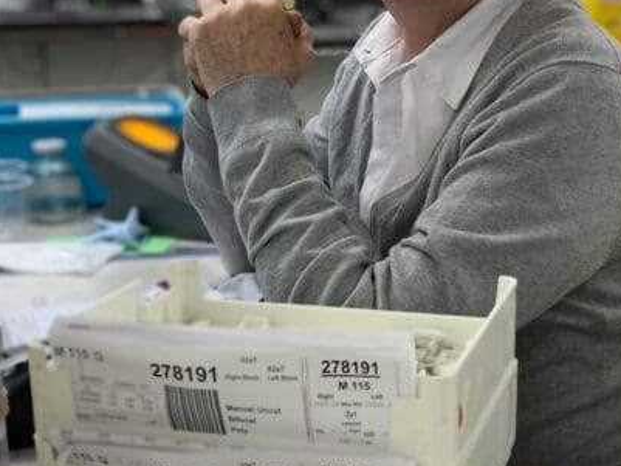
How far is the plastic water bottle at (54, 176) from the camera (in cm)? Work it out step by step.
Opposite edges: (57, 137), (57, 224)
Physical size ~ 16.6 cm
Apparent size = 224 - 137 = 87 px
Focal length ~ 1140 px
Depth = focal length * physical size / apparent size = 1140 * 16.6 / 87 = 217.5 cm
